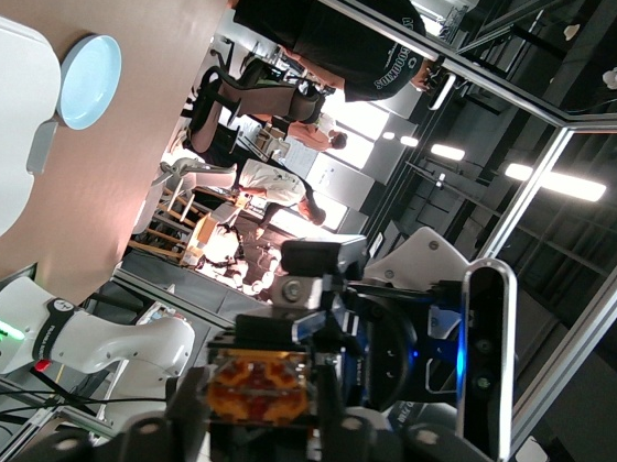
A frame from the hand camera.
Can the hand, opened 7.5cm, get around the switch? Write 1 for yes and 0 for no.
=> 1
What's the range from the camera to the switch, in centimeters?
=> 13.3cm.
